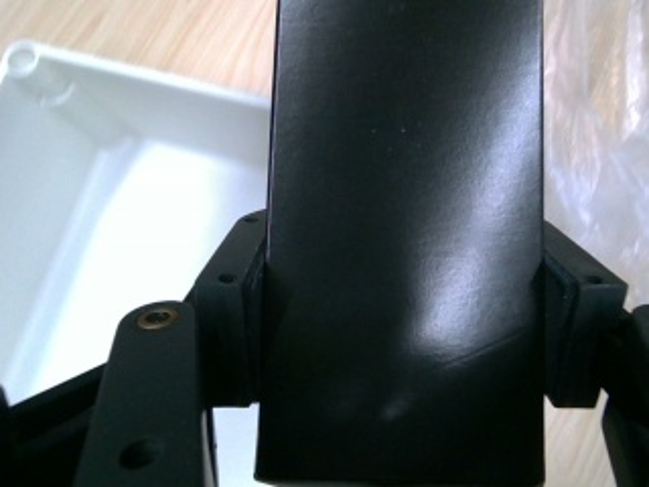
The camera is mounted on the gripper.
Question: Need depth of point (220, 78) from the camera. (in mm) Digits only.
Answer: 313

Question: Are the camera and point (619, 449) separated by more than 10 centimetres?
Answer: no

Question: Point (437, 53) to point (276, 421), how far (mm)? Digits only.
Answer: 80

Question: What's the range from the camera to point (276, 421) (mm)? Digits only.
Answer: 85

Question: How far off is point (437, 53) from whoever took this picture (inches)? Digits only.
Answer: 3.5

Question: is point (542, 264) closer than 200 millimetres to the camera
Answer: yes

